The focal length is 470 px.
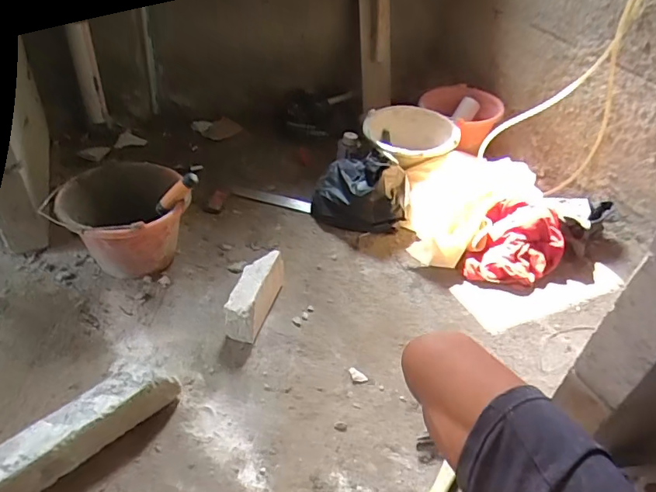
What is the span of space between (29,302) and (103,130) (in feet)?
2.473

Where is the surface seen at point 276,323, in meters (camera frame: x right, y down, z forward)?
(-0.102, 0.156, 0.936)

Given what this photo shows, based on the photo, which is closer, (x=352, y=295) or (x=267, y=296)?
(x=267, y=296)

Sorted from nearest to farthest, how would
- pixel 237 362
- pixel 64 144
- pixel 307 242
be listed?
1. pixel 237 362
2. pixel 307 242
3. pixel 64 144

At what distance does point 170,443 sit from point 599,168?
3.976 feet

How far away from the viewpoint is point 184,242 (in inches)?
43.61

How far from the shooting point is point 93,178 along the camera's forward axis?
0.992 m

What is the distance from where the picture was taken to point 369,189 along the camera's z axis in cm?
111.3

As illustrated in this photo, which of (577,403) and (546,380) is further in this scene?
(546,380)

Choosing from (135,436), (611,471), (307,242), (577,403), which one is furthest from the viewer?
(307,242)

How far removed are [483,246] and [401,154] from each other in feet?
1.050

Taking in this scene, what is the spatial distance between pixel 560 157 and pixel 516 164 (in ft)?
0.767

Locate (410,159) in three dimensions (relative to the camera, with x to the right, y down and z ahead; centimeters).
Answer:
(21.5, -22.6, 122.2)

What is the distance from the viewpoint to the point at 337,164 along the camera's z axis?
4.049 feet

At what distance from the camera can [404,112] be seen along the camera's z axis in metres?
1.384

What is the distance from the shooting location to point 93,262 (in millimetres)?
1028

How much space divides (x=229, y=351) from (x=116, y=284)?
0.306 metres

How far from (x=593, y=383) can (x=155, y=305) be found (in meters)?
0.776

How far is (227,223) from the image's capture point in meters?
1.174

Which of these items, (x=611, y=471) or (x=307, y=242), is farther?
(x=307, y=242)

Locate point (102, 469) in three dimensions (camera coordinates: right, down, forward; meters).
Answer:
(-0.335, 0.333, 0.698)

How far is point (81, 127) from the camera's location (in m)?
1.483

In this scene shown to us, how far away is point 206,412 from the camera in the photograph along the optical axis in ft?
2.540
